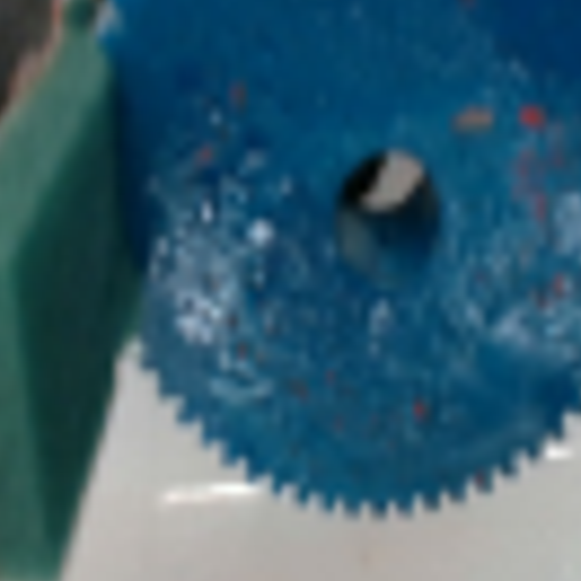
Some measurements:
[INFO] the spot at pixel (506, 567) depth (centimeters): 37.5
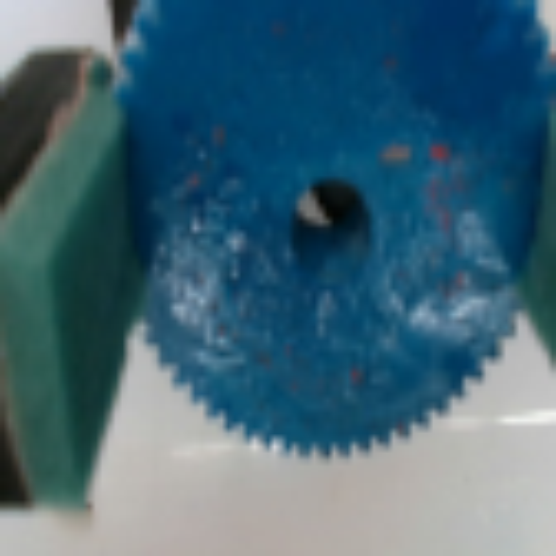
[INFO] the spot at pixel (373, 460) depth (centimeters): 37.9
